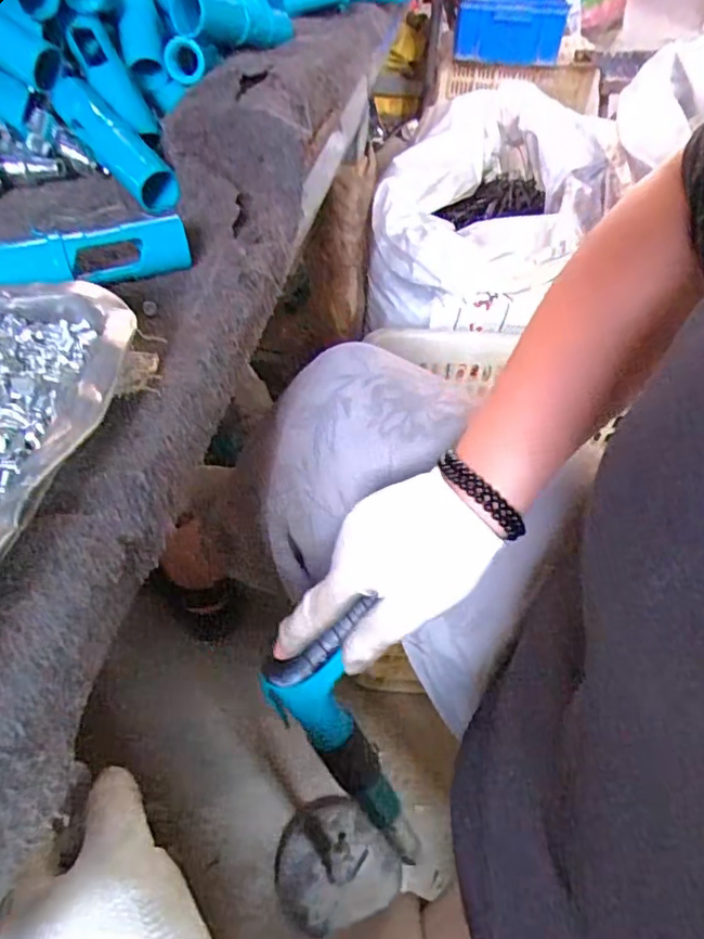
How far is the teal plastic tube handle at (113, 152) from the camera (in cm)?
41.1
